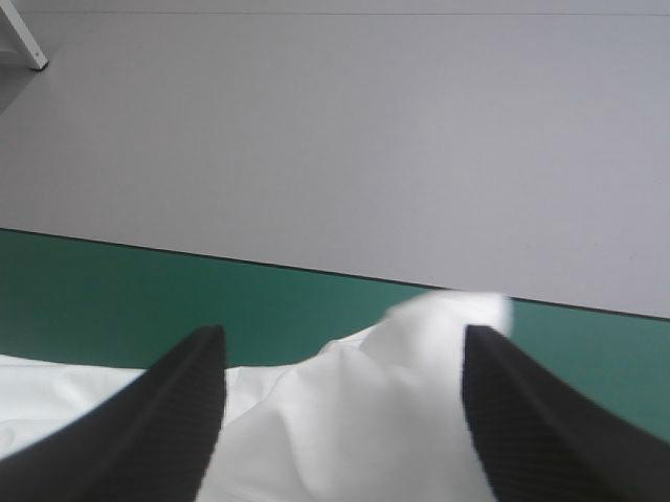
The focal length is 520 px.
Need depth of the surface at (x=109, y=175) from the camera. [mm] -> Maybe 434mm.
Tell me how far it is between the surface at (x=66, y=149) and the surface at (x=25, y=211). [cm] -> About 7.4cm.
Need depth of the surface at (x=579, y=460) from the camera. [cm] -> About 6.8cm from the camera.
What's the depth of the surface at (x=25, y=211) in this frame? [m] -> 0.418m.
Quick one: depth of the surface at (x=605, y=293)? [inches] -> Close to 12.1in.
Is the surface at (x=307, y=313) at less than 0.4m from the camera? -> Yes
